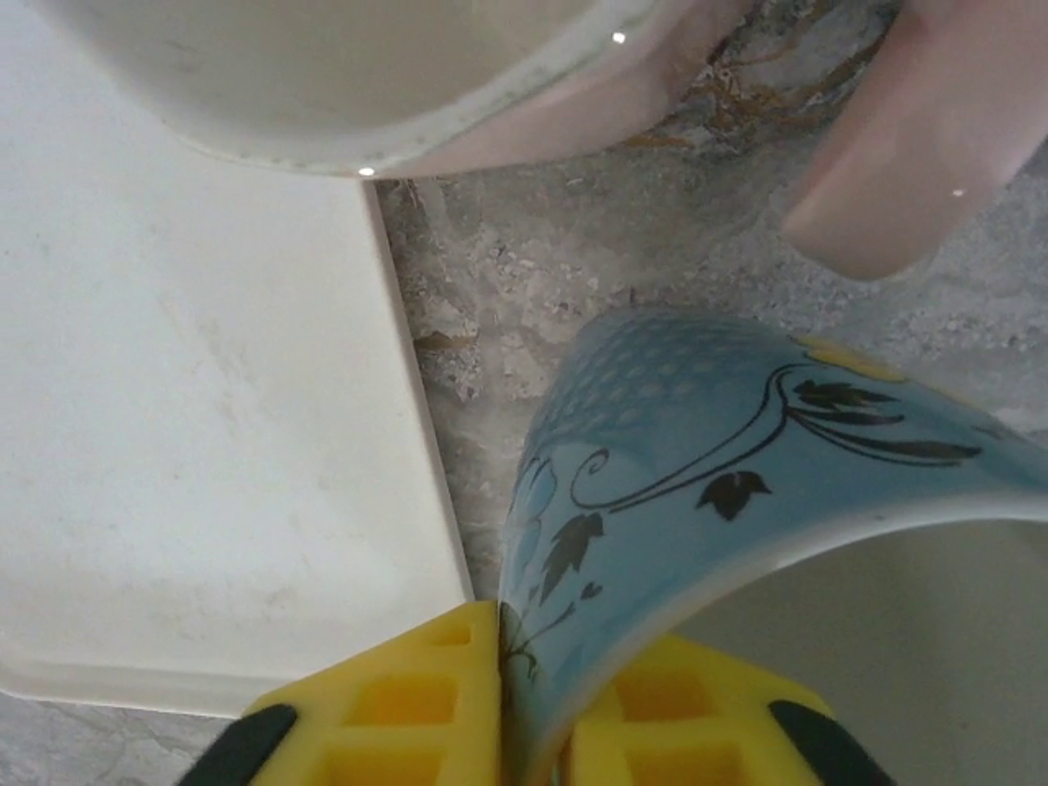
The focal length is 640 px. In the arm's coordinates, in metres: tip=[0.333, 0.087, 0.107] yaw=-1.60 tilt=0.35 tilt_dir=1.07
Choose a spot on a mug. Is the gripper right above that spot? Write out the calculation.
Mug: at (737, 475)
Where the gripper would land: (631, 430)
Offset right in the picture ≈ 0.026 m
Offset up in the picture ≈ 0.034 m (measured parallel to the ground, though from here the point appears below the landing spot)
Picture right, in the arm's axes = (cos(yaw), sin(yaw)) = (cos(-1.60), sin(-1.60)) = (-0.029, -1.000)
Picture up, in the arm's axes = (-sin(yaw), cos(yaw)) = (1.000, -0.029)
Move = offset right × picture right + offset up × picture up = 0.026 × (-0.029, -1.000) + 0.034 × (1.000, -0.029) = (0.033, -0.027) m
Goal = tip + move = (0.333, 0.087) + (0.033, -0.027) = (0.366, 0.060) m
Distance to move = √(0.033² + (-0.027)²) = 0.043 m
Lined up (within 0.02 m)? 0.043 ≥ 0.02, so no
